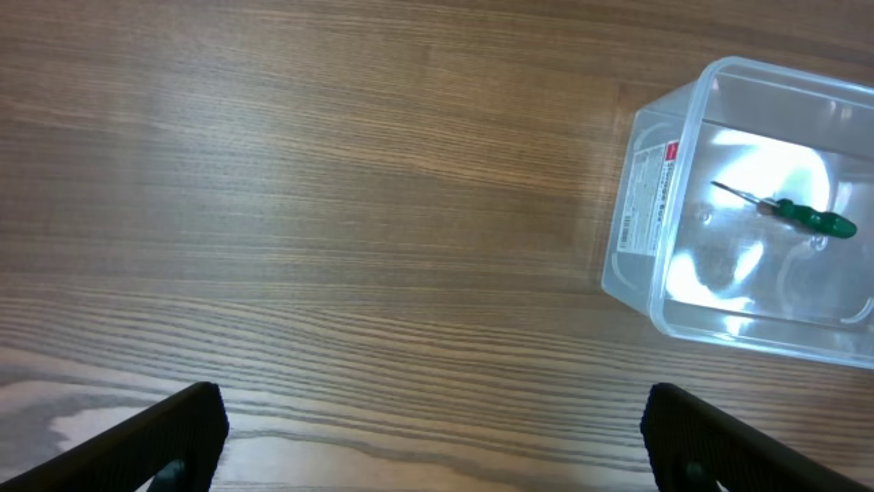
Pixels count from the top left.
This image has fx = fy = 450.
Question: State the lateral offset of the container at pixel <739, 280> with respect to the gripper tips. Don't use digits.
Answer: right eleven inches

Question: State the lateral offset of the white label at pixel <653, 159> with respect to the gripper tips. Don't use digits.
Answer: right six inches

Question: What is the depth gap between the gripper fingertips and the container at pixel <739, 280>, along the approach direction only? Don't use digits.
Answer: eleven inches

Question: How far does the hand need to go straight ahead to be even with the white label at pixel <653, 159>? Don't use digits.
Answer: ten inches

